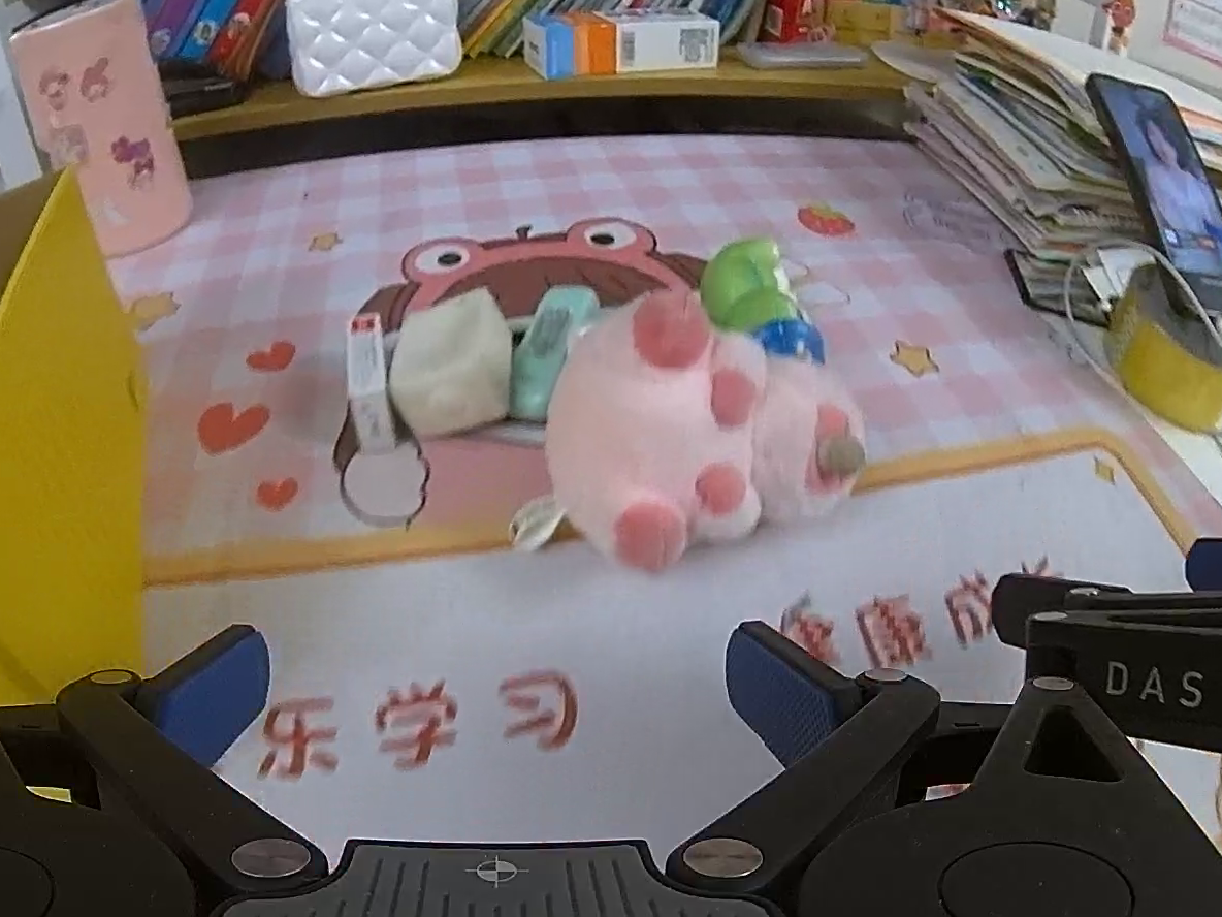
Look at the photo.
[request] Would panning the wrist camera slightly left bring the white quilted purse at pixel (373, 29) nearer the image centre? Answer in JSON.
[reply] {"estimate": "yes"}
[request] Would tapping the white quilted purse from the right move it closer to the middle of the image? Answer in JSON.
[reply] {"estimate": "no"}
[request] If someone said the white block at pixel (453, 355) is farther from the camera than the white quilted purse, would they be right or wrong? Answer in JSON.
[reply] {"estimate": "wrong"}
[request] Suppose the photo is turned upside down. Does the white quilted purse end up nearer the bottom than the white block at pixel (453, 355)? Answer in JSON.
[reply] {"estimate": "yes"}
